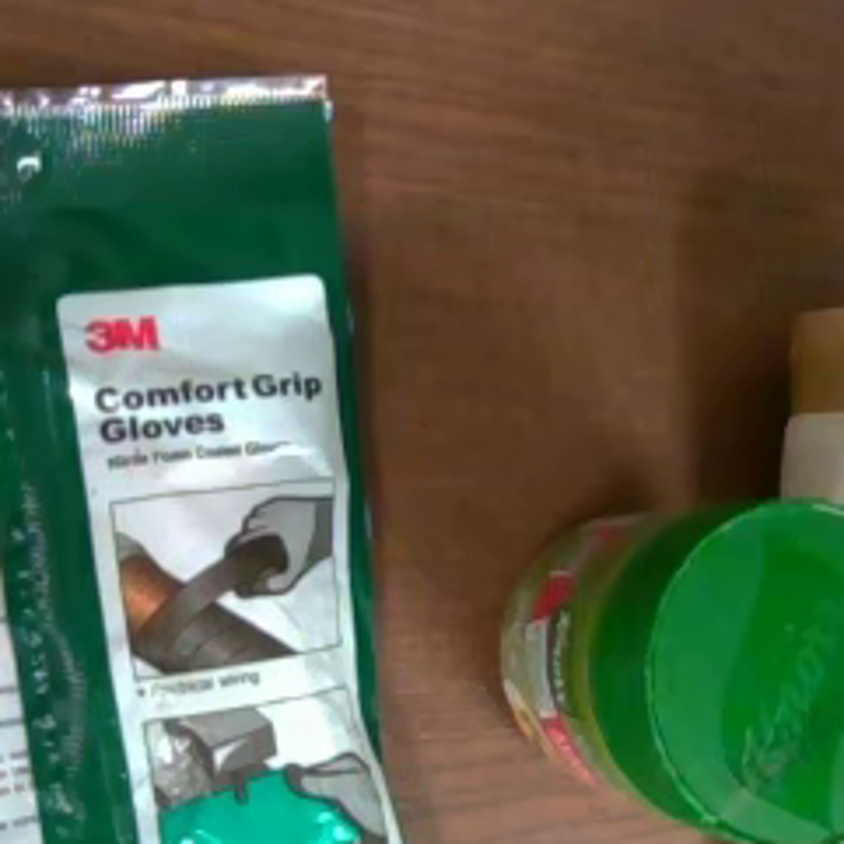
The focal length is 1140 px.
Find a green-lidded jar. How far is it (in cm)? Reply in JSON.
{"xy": [726, 653], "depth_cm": 20.5}
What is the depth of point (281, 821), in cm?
24.7
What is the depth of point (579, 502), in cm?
29.0
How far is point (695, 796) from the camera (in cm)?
20.1
